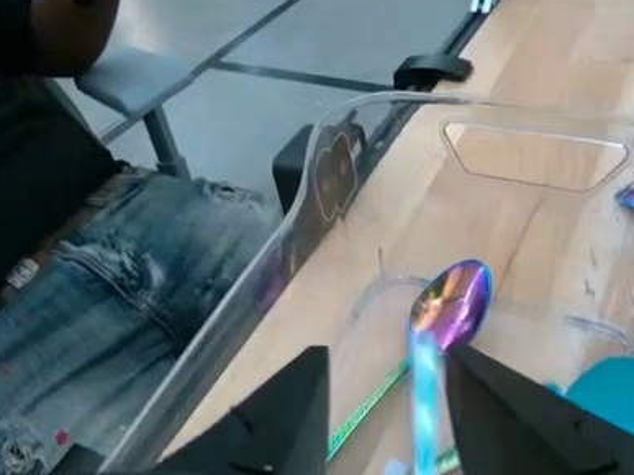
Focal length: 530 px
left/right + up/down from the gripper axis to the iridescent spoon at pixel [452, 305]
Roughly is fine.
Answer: Right by 0.05 metres / down by 0.05 metres.
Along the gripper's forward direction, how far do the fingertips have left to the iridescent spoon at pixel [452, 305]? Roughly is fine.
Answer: Roughly 0.14 metres.
